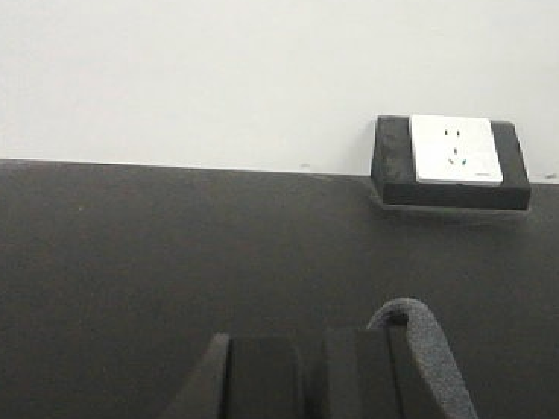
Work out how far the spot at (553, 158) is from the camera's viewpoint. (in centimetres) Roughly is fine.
82
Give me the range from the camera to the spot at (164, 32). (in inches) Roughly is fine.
30
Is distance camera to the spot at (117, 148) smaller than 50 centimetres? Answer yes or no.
No.
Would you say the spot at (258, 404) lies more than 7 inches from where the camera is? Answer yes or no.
No.
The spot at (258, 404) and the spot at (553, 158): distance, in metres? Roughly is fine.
0.78
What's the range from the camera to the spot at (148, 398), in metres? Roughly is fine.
0.42
